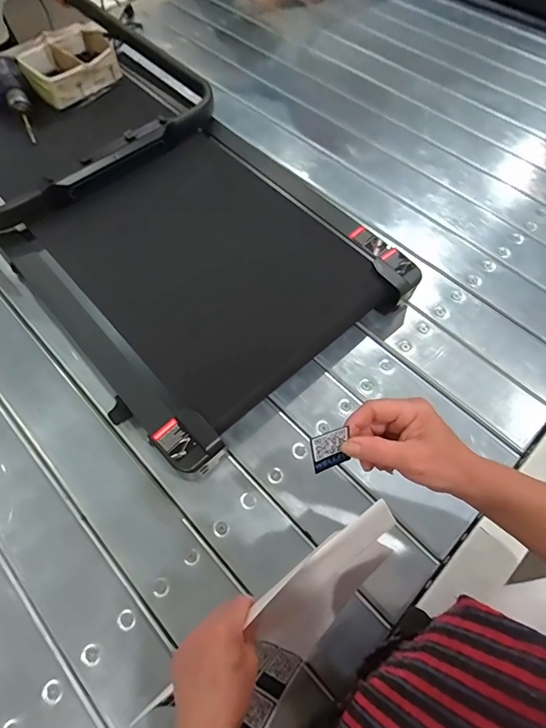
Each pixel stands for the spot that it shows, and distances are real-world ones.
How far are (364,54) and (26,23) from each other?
110.3 cm

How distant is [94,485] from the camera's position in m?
0.581

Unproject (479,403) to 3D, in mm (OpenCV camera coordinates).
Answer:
(314, 60, 628)

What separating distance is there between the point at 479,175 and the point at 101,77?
847 millimetres

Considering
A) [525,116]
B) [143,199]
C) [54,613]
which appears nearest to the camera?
[54,613]

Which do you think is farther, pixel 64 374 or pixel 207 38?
pixel 207 38

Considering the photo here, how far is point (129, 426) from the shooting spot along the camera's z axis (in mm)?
621

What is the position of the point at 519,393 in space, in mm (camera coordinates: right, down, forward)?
(385, 47, 645)

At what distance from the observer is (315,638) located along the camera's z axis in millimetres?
473

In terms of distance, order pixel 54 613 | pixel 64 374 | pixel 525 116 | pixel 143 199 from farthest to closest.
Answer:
pixel 525 116
pixel 143 199
pixel 64 374
pixel 54 613

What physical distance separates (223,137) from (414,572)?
2.819 ft

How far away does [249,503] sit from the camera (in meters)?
0.566

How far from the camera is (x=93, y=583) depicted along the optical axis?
0.519 metres

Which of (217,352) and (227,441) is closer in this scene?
(227,441)

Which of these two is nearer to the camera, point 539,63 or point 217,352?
point 217,352

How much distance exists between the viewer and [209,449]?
1.743 feet

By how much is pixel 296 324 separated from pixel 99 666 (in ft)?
1.787

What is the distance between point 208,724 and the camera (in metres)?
0.299

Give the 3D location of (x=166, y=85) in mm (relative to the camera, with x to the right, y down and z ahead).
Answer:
(-245, -641, 950)

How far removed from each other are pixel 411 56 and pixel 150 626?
1563 millimetres

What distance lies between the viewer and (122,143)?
76.3 cm

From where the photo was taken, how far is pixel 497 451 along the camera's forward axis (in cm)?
60.5

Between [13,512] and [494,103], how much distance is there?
142.9 cm
